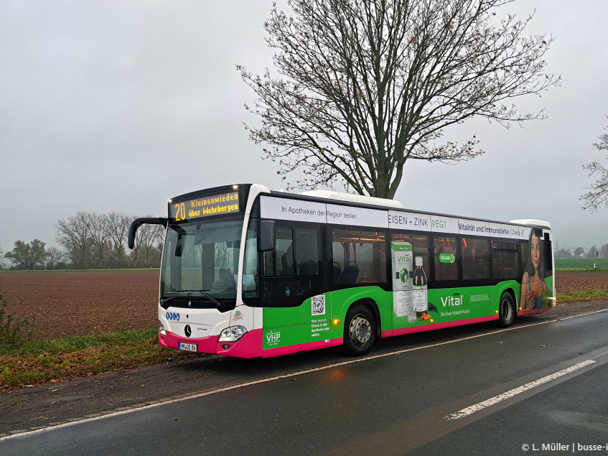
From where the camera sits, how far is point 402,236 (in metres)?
10.1

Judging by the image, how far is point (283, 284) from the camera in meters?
7.75

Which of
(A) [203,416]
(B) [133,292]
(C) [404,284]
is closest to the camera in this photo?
(A) [203,416]

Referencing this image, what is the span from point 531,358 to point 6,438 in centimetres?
749

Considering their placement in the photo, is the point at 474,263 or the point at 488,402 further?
the point at 474,263

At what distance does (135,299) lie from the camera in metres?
28.6

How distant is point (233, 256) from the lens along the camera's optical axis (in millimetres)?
7446

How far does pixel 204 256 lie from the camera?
25.8 feet

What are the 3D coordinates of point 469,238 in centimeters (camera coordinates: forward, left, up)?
(1193, -412, -25)

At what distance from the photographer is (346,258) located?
8829mm

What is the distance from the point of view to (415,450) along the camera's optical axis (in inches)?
162

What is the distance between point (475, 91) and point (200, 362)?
11385mm

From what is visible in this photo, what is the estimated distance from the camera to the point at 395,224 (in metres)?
10.1

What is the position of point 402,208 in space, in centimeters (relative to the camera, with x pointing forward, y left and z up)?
(1033, -211, 41)

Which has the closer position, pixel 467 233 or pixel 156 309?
pixel 467 233

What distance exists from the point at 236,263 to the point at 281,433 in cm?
320

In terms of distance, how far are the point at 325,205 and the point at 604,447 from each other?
18.5ft

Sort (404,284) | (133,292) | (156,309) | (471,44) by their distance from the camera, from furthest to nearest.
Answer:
(133,292) → (156,309) → (471,44) → (404,284)

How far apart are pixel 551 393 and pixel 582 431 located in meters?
1.37

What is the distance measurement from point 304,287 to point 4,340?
6302 mm

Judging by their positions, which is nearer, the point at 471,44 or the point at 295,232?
the point at 295,232

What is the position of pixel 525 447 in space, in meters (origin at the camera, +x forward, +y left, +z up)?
(4.14, -1.92, -1.90)

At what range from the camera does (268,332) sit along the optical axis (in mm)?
7501
